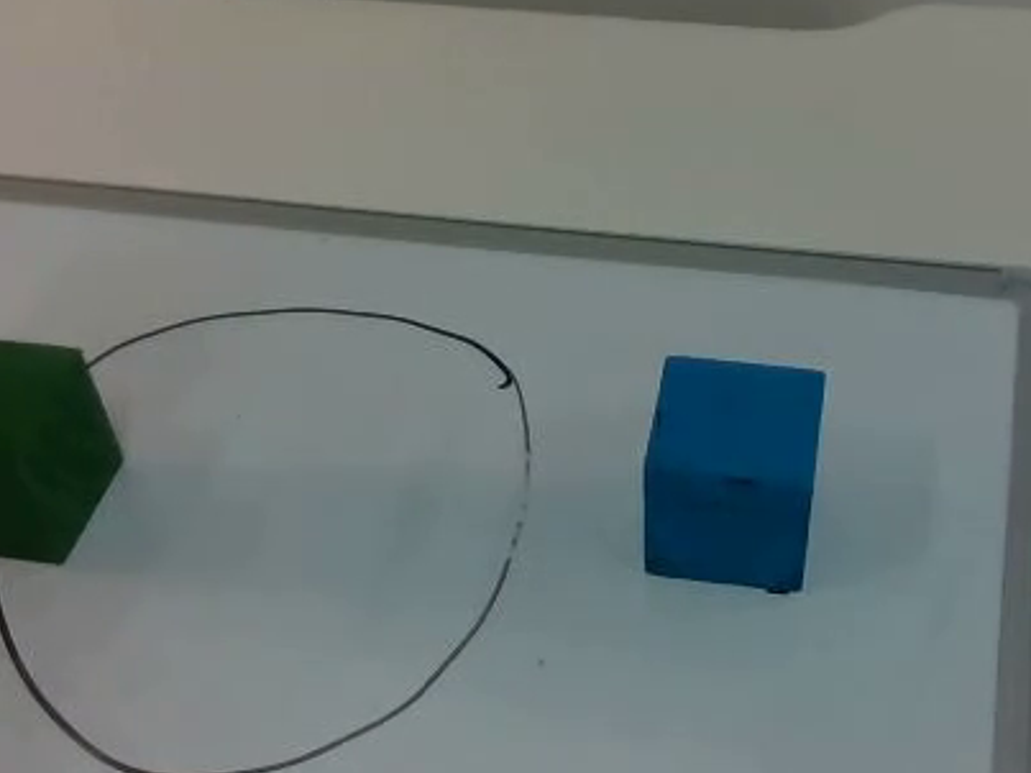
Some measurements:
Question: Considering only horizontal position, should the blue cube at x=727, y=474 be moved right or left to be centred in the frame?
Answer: left

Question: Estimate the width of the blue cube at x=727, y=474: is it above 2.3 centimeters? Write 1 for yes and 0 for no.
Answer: 1

